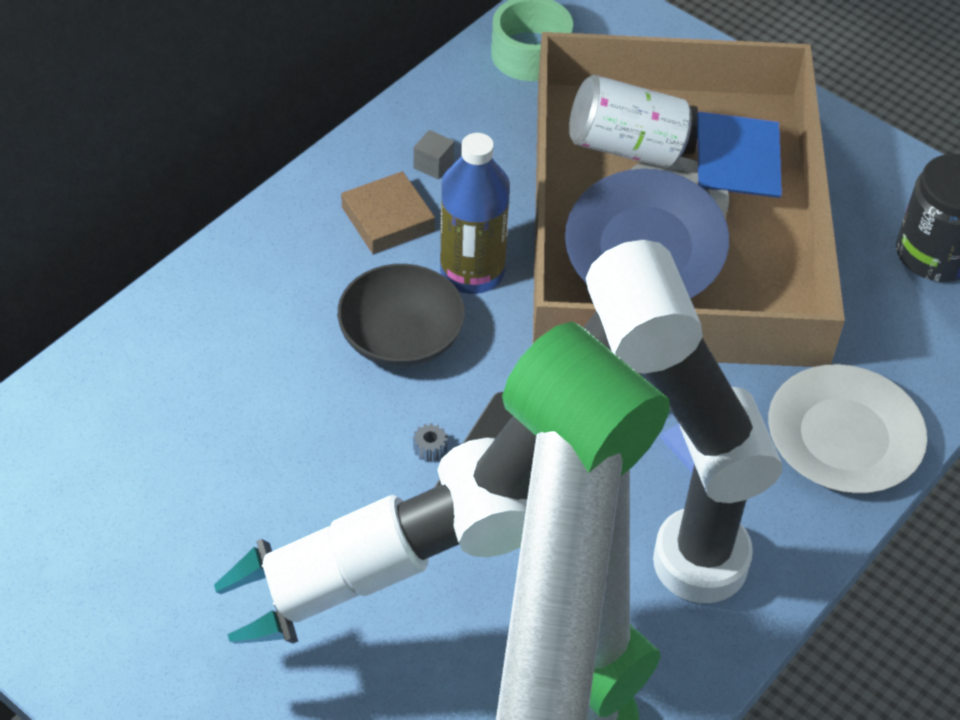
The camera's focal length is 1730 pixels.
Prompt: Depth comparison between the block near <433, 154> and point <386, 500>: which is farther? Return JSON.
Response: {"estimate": "block near <433, 154>"}

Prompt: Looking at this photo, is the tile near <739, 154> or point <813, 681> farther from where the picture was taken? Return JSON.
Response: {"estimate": "point <813, 681>"}

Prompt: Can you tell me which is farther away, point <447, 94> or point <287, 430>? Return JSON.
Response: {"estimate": "point <447, 94>"}

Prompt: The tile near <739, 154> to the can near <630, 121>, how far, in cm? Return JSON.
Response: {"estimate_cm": 14}

